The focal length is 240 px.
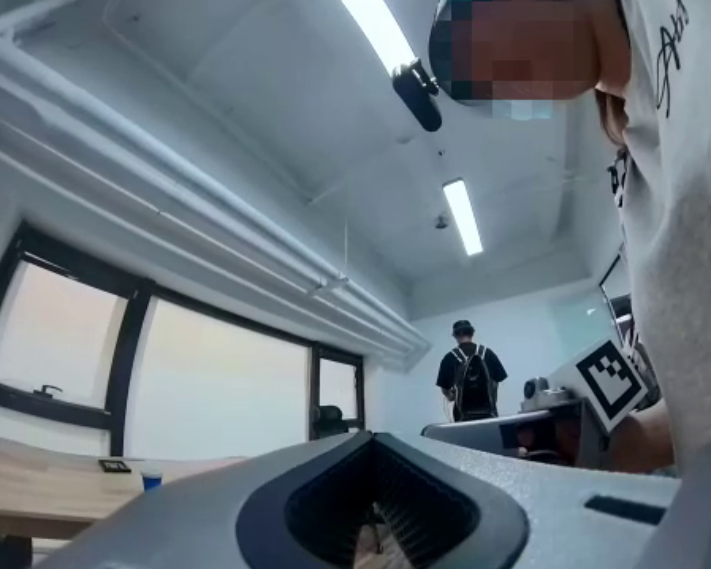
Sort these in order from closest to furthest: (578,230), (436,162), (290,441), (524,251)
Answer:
(290,441)
(436,162)
(578,230)
(524,251)

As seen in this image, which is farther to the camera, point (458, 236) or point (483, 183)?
point (458, 236)

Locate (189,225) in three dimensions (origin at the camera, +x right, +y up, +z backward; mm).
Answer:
(-936, 348, -1215)

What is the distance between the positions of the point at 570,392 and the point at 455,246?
3564mm

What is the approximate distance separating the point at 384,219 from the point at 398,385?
2.327 meters

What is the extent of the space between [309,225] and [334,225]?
19.58 inches

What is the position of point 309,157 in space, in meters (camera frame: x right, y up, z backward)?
(-0.457, 1.251, -2.245)

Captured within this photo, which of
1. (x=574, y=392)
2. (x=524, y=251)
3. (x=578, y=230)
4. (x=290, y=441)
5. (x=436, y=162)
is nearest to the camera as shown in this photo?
(x=574, y=392)

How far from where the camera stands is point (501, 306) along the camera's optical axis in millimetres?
3176

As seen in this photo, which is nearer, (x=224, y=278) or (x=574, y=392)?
(x=574, y=392)

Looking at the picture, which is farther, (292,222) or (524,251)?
(524,251)

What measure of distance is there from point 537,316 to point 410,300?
2063 mm

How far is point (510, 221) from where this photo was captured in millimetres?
2914

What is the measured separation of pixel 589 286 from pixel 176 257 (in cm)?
455.1

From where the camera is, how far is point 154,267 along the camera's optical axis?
3.950 feet

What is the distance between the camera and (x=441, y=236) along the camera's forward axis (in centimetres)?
323.8

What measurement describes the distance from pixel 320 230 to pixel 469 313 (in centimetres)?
250.6

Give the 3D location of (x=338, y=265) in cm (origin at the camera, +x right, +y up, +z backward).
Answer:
(-19.5, 21.3, -266.7)

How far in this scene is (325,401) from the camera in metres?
2.349

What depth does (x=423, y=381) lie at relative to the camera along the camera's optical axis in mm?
3315

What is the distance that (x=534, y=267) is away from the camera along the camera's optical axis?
10.270 ft

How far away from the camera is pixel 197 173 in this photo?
3.266 ft

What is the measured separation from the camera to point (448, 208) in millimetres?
2778
